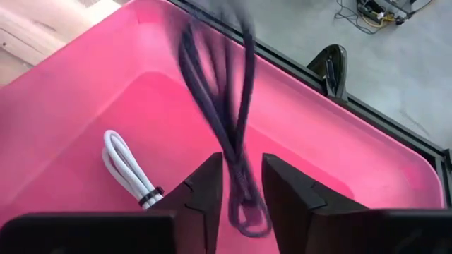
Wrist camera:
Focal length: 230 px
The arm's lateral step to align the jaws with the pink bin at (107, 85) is 101mm to the left.
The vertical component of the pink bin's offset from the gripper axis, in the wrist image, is 23mm up.
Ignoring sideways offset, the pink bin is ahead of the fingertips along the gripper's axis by 80mm.
